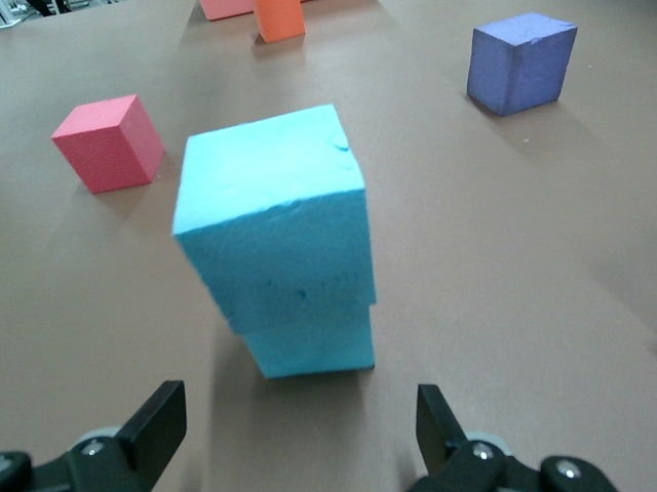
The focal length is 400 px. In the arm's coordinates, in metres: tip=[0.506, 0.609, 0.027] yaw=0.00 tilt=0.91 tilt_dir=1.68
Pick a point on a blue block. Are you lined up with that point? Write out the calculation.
Blue block: pixel (272, 228)
Spot straight below the gripper: (320, 426)
Gap right in the image ≈ 0.004 m
Gap up in the image ≈ 0.021 m
Image right, in the arm's axes = (cos(yaw), sin(yaw)) = (cos(0.00), sin(0.00)) = (1.000, 0.000)
Image up, in the arm's axes = (-sin(yaw), cos(yaw)) = (0.000, 1.000)
Move = gap right × image right + gap up × image up = 0.004 × (1.000, 0.000) + 0.021 × (0.000, 1.000) = (0.004, 0.021) m
Goal = tip + move = (0.506, 0.609) + (0.004, 0.021) = (0.510, 0.630) m
Distance to move = √(0.004² + 0.021²) = 0.021 m
Lined up (within 0.02 m)? 0.021 ≥ 0.02, so no
